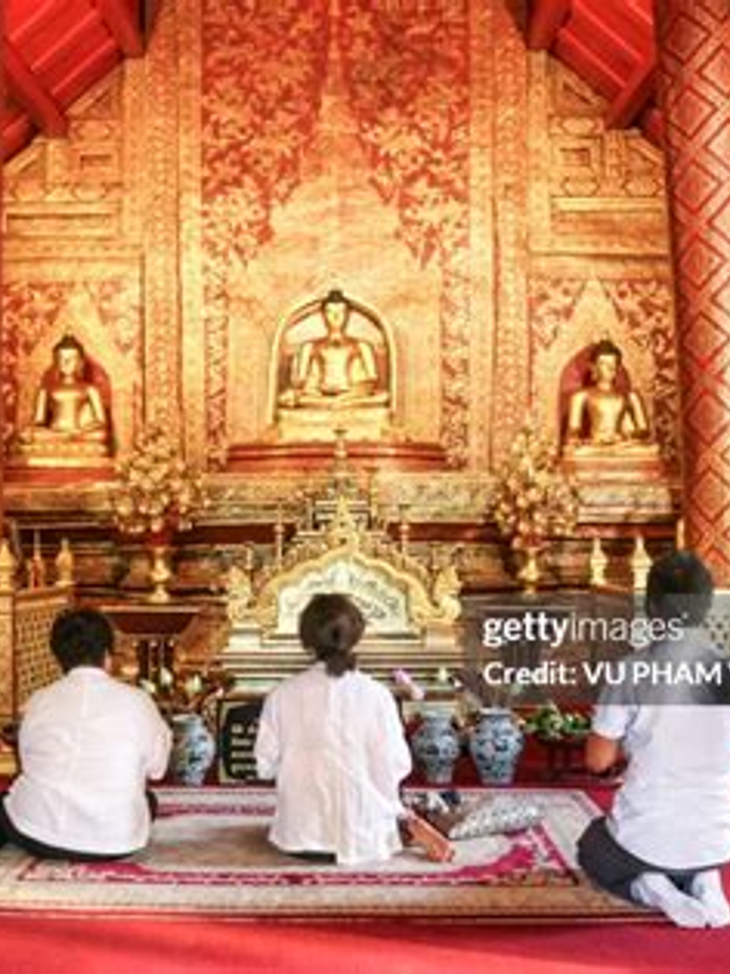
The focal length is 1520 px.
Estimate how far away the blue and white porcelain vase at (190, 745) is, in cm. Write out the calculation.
Edges: (193, 713), (193, 786)
Real size ≈ 29.4 cm
Apparent size = 786 − 713 = 73 px
Depth = focal length × real size / apparent size = 1520 × 29.4 / 73 = 612.2 cm
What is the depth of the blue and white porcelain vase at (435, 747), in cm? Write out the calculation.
Edges: (435, 709), (435, 786)
Real size ≈ 31.4 cm
Apparent size = 786 − 709 = 77 px
Depth = focal length × real size / apparent size = 1520 × 31.4 / 77 = 619.8 cm
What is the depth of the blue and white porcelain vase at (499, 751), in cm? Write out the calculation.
Edges: (496, 707), (496, 786)
Real size ≈ 32.1 cm
Apparent size = 786 − 707 = 79 px
Depth = focal length × real size / apparent size = 1520 × 32.1 / 79 = 617.6 cm
